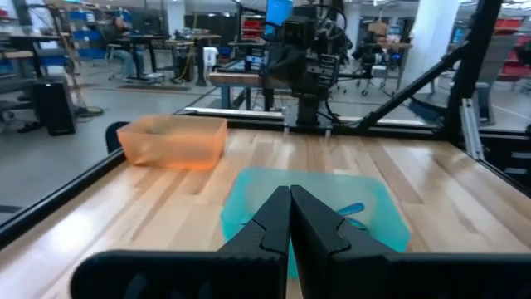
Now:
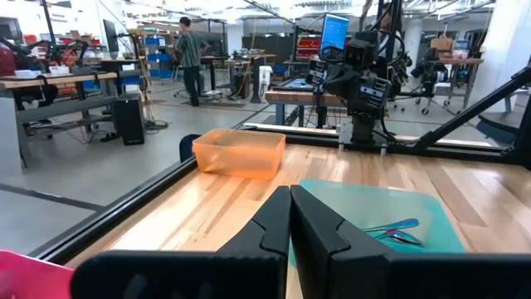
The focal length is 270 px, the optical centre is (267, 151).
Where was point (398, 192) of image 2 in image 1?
[344, 176]
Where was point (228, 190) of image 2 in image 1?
[162, 185]
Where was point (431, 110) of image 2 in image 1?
[370, 92]
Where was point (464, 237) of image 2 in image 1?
[406, 217]
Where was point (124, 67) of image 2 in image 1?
[42, 45]
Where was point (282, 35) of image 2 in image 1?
[227, 15]
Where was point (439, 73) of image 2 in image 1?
[377, 55]
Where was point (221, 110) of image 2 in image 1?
[165, 94]
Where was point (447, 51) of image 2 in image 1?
[382, 36]
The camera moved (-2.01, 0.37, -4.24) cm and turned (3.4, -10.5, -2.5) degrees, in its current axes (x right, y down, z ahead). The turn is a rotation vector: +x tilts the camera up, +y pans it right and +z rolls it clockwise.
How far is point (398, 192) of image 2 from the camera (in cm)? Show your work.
Same point in image 1: (344, 176)
Lens distortion: small
Without the rotation = (344, 176) rotated by (-3.4, 10.5, 2.5) degrees = (400, 200)
Disparity in y = 200 - 192 = 8 px, too small to triangulate
Depth by eye: about 37.5 cm
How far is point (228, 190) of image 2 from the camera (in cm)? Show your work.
Same point in image 1: (162, 185)
Lens distortion: small
Without the rotation = (162, 185) rotated by (-3.4, 10.5, 2.5) degrees = (213, 196)
Disparity in x = 213 - 228 = -15 px
Pixels from centre = 213 - 267 = -54 px
Depth = (focal length * move right - pixels from centre * move ahead) / disparity = (270 * (-2.01) - (-54) * (-4.24)) / (-15) = (-542.7 - 228.96) / (-15) = -771.66 / (-15) = 51.4 cm
